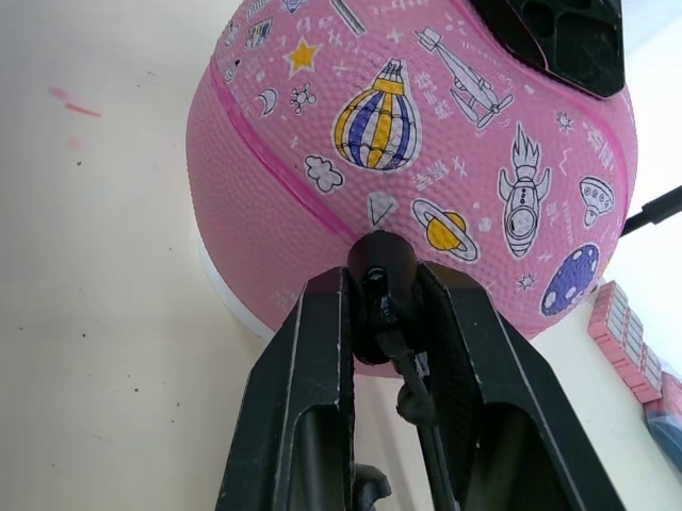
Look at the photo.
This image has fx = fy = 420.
Operator: I'd like to know how much farther the surface at x=33, y=307 is than the surface at x=356, y=327 from where the camera is. Measure in millimeters. No need to be exact. Digits only.
Robot: 63
Operator: checking depth order, the surface at x=146, y=394 or the surface at x=604, y=93 nearer the camera?
Robot: surface at x=604, y=93
Operator: The surface at x=106, y=356 is how far from the camera, in millimeters? No need to be exact. Digits only.
Robot: 157
Operator: what depth is the surface at x=469, y=169 at
Measure in millimeters. No need to be exact. Digits only.
Robot: 104
Operator: Where along the depth axis is the surface at x=341, y=56, counting from the camera, in millimeters? No need to be exact. Digits only.
Robot: 104
Operator: How far are the surface at x=146, y=394 and the surface at x=341, y=56 from each other, in millimeters? No need to be exact. Digits only.
Robot: 141
